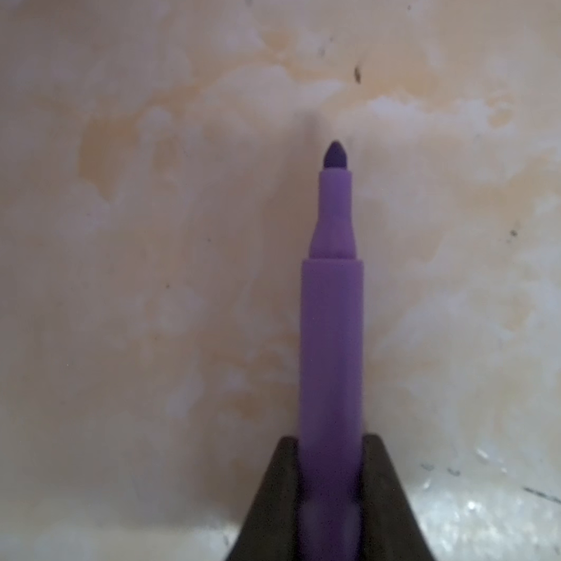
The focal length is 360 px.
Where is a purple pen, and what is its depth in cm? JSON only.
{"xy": [333, 269], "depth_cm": 8.3}
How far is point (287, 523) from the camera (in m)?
0.066
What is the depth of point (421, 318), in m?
0.097
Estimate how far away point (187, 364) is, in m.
0.096
